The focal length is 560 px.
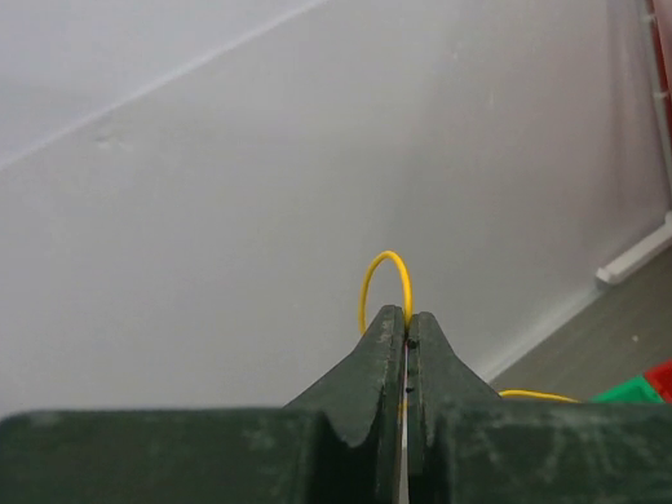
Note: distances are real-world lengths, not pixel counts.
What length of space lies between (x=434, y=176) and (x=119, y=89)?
1.216 feet

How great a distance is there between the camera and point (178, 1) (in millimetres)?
560

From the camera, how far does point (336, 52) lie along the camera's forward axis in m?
0.624

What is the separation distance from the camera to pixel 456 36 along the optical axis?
0.662m

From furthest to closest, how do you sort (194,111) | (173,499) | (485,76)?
(485,76), (194,111), (173,499)

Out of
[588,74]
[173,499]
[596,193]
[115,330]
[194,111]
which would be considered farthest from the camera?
[596,193]

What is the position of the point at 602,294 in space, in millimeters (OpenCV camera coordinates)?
(435, 69, 863)

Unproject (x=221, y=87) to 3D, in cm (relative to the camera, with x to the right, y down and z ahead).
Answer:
(-11.6, -17.1, 59.8)

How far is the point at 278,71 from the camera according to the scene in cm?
61.1

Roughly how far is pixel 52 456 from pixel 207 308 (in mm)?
650

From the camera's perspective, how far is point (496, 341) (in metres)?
0.845

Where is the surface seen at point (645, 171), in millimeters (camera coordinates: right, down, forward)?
(498, -131, 841)

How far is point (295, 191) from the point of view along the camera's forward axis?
2.167 feet

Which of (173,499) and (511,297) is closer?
(173,499)

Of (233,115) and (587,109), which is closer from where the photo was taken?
(233,115)

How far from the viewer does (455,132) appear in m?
0.705

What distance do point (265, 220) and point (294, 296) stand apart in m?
0.105

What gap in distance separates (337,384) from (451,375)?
0.019m

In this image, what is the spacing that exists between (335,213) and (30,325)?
340mm

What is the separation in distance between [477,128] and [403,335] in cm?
64.1

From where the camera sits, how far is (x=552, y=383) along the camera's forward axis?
0.777 metres

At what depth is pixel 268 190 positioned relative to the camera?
2.132 feet
